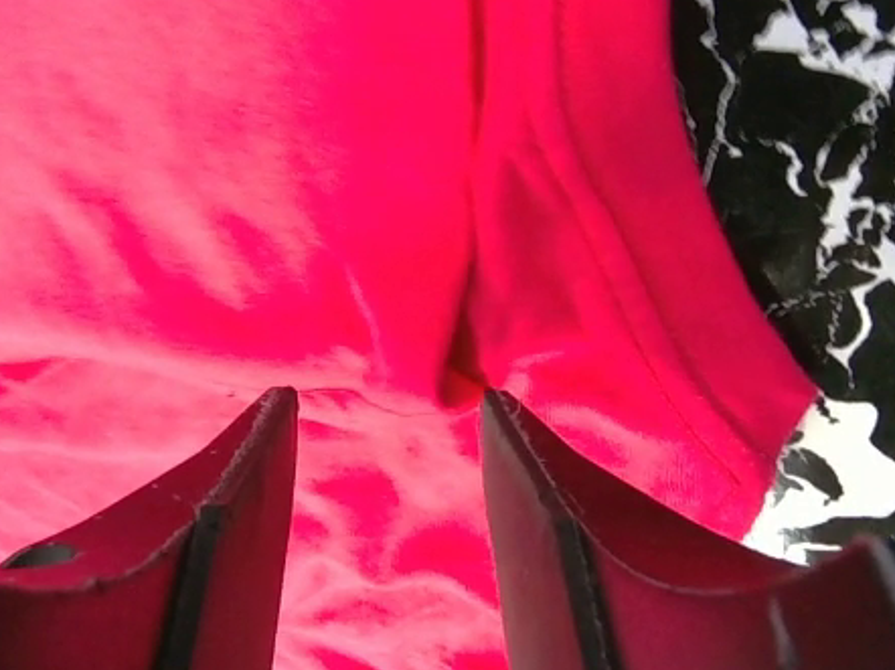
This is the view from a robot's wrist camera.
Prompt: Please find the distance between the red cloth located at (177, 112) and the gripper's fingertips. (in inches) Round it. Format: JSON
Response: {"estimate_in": 3}

